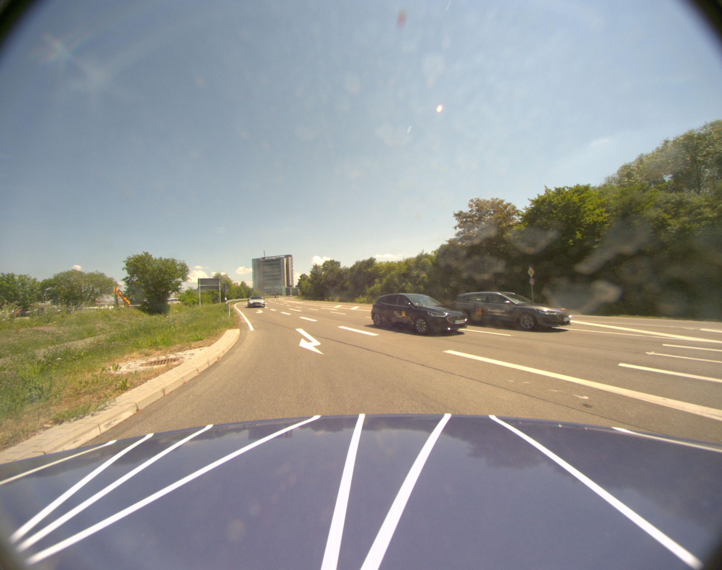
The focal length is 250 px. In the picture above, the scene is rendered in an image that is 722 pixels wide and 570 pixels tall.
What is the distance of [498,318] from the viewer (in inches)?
407

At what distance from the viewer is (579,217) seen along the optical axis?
59.5 feet

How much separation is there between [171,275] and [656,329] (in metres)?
41.8

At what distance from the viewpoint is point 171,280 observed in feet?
107

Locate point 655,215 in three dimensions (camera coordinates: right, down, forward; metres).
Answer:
(18.36, -4.57, 15.90)

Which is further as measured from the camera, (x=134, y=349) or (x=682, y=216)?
(x=682, y=216)

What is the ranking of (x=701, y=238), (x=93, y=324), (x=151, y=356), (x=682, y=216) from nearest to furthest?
(x=151, y=356), (x=701, y=238), (x=682, y=216), (x=93, y=324)

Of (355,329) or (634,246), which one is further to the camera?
(634,246)

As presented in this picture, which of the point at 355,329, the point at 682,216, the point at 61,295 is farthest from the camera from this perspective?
the point at 61,295

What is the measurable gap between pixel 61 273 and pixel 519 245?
75.4 metres

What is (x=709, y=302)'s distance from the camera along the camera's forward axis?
1357 cm

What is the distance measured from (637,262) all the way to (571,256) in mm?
3970

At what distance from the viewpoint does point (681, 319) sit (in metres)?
13.1

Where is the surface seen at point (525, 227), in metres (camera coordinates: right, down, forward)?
(14.99, -5.52, 23.26)

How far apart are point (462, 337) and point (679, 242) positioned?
16.6 meters

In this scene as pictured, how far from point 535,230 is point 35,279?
296 ft

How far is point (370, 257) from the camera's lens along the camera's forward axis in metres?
47.1

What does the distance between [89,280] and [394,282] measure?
195 feet

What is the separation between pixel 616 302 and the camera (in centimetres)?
1659

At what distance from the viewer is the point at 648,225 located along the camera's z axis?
1566cm

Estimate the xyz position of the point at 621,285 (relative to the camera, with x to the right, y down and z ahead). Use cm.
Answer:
(1719, -15, 1680)

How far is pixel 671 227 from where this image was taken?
48.2ft

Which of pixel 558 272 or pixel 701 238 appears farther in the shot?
pixel 558 272
